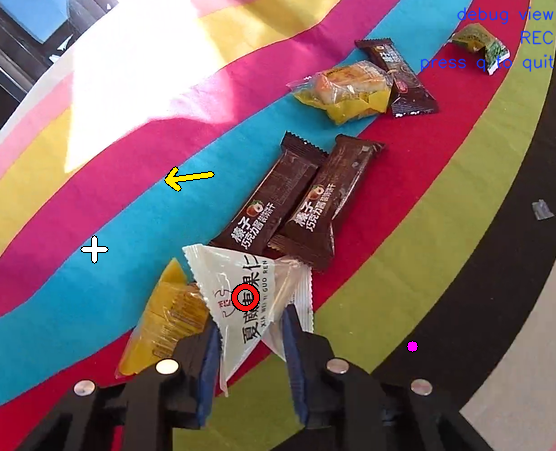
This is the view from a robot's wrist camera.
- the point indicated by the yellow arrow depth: 156 mm
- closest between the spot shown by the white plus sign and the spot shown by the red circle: the spot shown by the red circle
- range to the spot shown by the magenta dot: 105 mm
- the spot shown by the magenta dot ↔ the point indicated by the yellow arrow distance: 158 mm
